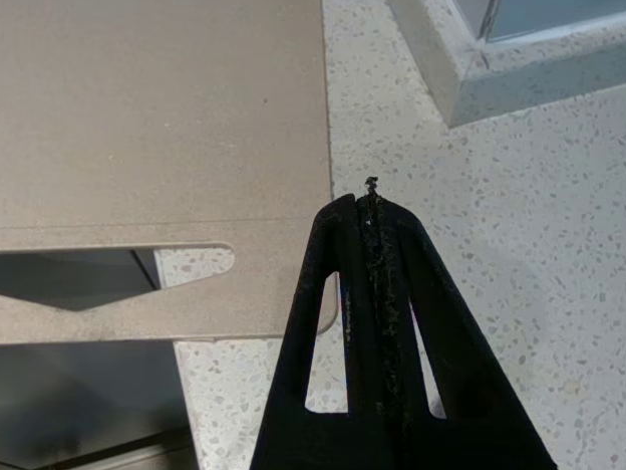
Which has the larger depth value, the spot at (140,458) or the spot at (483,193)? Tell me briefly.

the spot at (140,458)

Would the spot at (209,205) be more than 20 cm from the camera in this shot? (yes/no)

Yes

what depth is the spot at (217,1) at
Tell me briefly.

About 41 cm from the camera.

